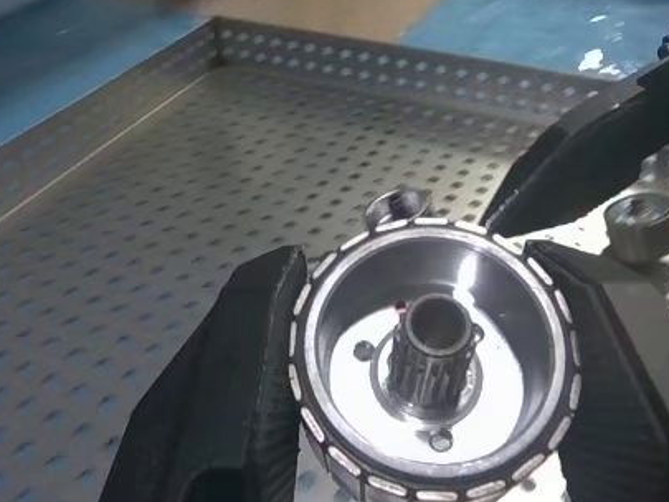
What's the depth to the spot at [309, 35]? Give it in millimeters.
About 474 mm.

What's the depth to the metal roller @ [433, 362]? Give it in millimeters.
About 82 mm.

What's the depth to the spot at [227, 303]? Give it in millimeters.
About 85 mm.

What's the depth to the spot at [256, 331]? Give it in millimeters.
About 78 mm.

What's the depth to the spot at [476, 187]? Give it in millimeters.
About 378 mm.

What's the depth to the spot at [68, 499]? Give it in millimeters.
About 234 mm.

